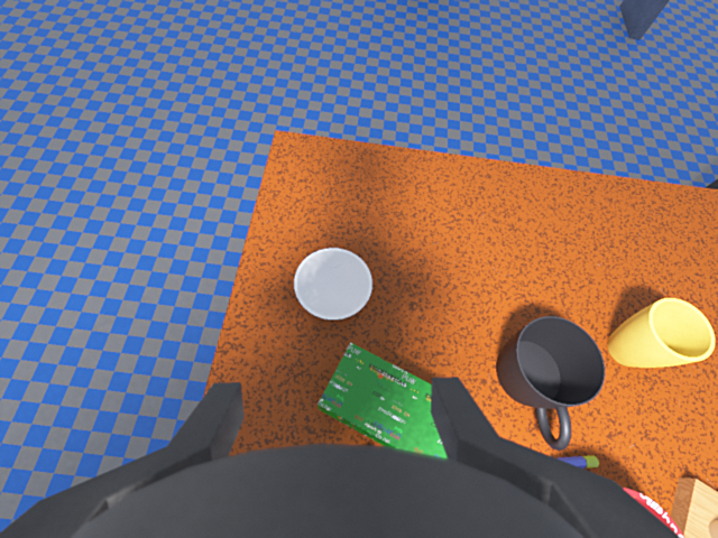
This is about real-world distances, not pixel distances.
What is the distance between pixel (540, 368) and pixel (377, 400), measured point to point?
19.9cm

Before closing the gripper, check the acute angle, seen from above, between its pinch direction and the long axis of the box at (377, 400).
29°

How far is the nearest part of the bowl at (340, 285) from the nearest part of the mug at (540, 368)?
15.2cm

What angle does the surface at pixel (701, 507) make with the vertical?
90°

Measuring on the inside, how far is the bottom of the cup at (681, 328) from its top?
7.7cm

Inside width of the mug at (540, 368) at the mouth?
8.2cm

